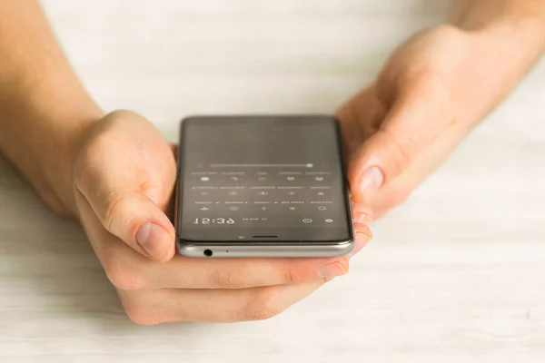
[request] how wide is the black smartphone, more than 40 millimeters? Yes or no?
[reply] yes
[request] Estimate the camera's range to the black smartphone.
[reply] The black smartphone sits 485 millimeters from the camera.
